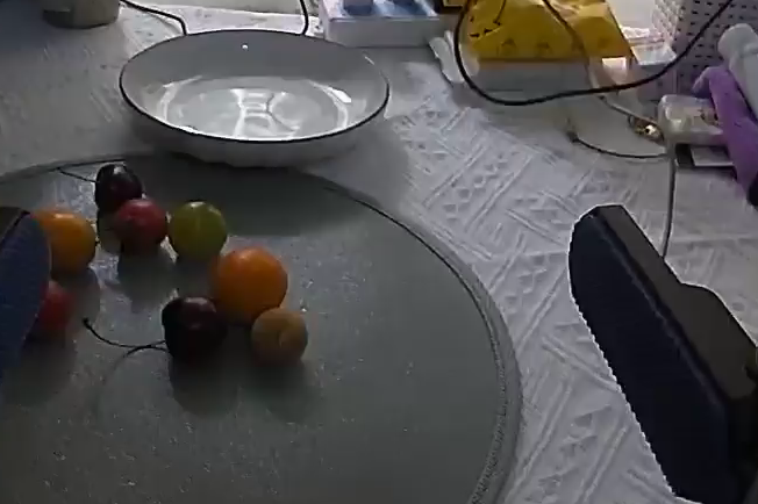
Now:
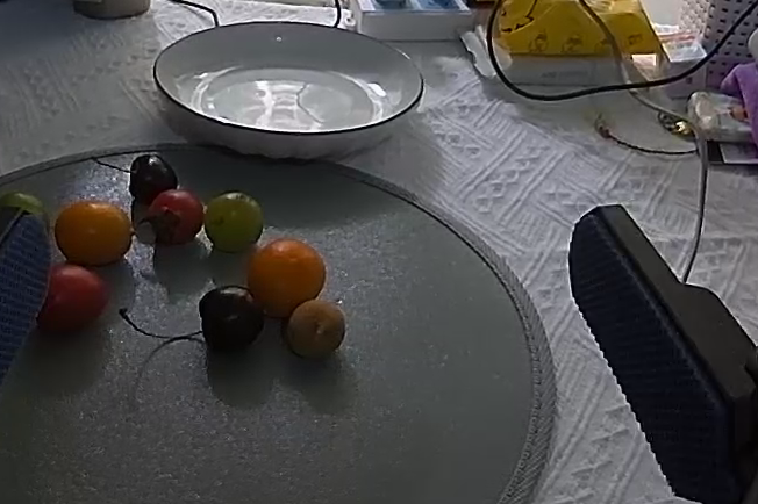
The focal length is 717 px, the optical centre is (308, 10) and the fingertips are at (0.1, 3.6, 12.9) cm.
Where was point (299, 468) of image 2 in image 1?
[262, 475]
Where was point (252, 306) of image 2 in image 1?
[215, 314]
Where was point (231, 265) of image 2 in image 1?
[195, 274]
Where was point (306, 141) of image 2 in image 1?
[273, 149]
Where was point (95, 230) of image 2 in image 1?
[61, 239]
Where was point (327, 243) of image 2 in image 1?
[290, 251]
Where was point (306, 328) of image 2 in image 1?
[268, 336]
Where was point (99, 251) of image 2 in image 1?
[65, 260]
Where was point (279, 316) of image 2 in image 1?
[242, 324]
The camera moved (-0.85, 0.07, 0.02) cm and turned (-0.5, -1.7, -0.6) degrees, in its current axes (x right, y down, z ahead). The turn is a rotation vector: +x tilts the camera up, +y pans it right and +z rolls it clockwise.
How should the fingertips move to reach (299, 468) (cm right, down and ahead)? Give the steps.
Same point in image 1: (262, 475)
Lens distortion: too large to triangulate
Depth ≈ 22.3 cm
Right of the camera ≈ -0.3 cm
Down from the camera ≈ 16.8 cm
Offset = (right, down, depth) - fingertips = (-0.3, 16.8, 22.3) - (0.1, 3.6, 12.9) = (-0.4, 13.2, 9.4) cm
Between the fingers? no
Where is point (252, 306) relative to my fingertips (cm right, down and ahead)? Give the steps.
Same point in image 1: (215, 314)
Lens distortion: too large to triangulate
Depth ≈ 27.6 cm
Right of the camera ≈ -2.3 cm
Down from the camera ≈ 12.2 cm
Offset = (right, down, depth) - fingertips = (-2.3, 12.2, 27.6) - (0.1, 3.6, 12.9) = (-2.4, 8.6, 14.7) cm
Between the fingers? no
